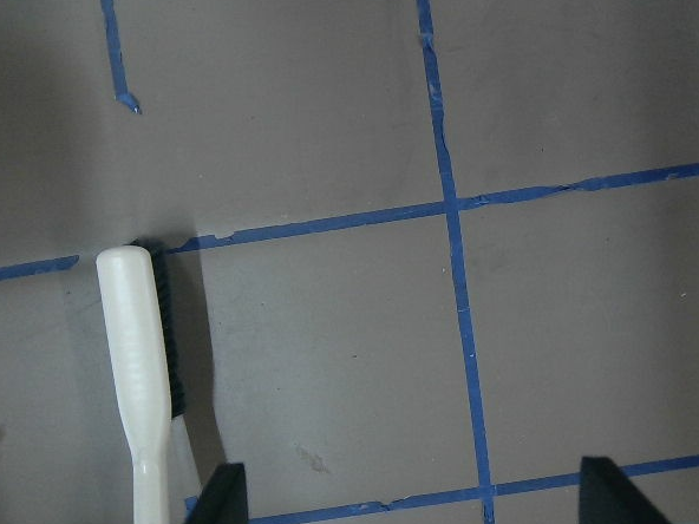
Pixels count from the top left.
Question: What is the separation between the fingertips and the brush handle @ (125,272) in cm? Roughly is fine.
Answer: 30 cm

